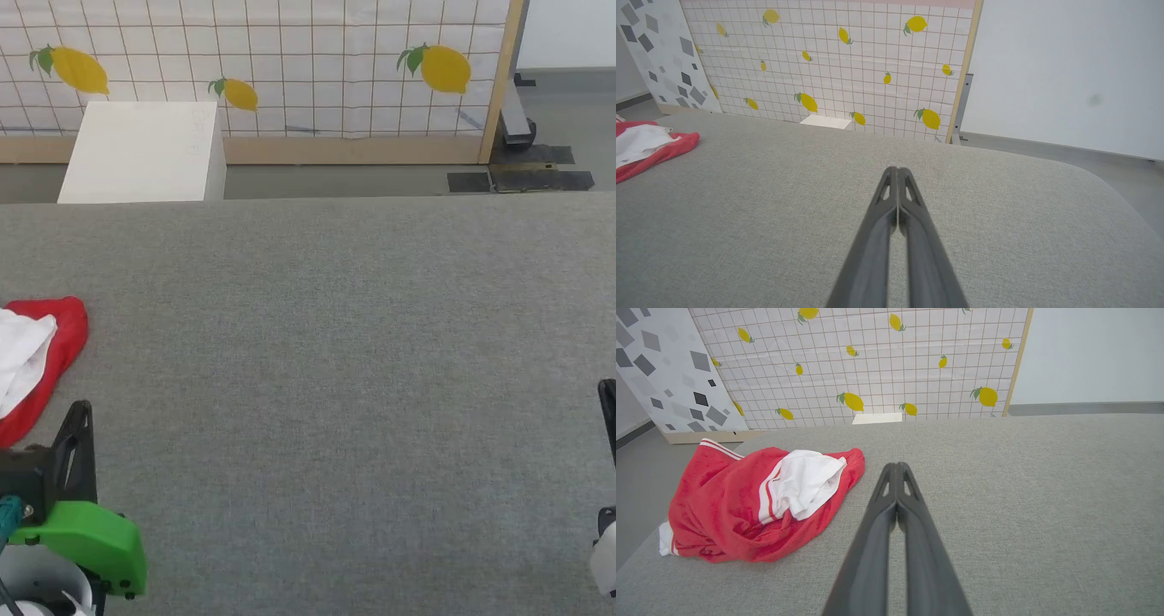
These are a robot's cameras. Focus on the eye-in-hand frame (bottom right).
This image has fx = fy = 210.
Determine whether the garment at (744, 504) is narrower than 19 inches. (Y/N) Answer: Y
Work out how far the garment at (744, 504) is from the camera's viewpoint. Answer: 8.2 inches
